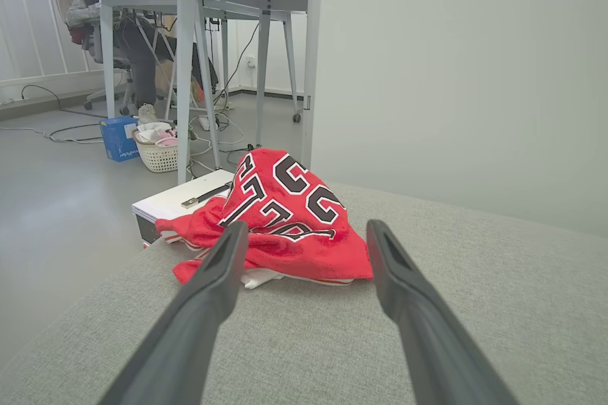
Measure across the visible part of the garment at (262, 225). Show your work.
True span ≈ 13.6 cm
Opposite edges: (260, 149), (264, 281)
Span in the image = √((264 - 260)² + (281 - 149)²) = 132 px
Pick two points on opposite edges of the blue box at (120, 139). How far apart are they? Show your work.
True span ≈ 21.3 cm
Opposite edges: (117, 117), (123, 160)
Span in the image = √((123 - 117)² + (160 - 117)²) = 43 px
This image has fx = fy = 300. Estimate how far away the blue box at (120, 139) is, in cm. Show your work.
Depth = focal length · true span / span in the image = 300 · 21.3 / 43 = 148.6 cm
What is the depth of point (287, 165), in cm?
31.5
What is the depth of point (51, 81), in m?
2.38
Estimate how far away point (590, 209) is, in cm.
57.1
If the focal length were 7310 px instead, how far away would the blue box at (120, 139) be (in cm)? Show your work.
Depth = focal length · true span / span in the image = 7310 · 21.3 / 43 = 3621.0 cm
